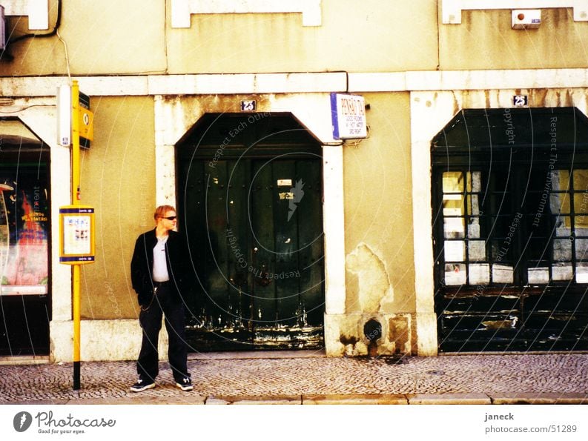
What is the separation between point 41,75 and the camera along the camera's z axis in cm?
713

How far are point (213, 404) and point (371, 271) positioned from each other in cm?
287

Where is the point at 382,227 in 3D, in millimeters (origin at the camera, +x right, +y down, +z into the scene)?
(1195, 90, 7240)

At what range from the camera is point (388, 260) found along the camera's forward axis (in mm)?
7243

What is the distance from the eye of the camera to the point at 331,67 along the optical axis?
7.21m

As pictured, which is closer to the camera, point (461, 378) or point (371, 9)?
point (461, 378)

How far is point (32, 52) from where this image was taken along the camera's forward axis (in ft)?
23.4

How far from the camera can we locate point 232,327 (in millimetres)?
7502

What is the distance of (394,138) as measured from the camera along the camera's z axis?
23.8ft

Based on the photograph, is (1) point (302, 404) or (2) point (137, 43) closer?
(1) point (302, 404)

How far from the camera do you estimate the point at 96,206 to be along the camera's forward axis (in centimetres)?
715

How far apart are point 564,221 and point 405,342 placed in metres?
2.83

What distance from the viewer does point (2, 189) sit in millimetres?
7294

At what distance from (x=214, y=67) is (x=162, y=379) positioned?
13.3 feet

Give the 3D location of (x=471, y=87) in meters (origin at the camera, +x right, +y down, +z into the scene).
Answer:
(2.40, -1.80, 7.21)

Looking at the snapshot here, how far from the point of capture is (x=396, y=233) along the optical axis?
7.24 metres

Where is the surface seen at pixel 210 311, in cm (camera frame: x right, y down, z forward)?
(-118, 128, 751)

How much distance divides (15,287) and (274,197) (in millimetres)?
3733

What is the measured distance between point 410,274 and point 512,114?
262 centimetres

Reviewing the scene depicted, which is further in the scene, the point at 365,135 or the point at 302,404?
the point at 365,135

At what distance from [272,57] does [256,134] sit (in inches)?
41.5
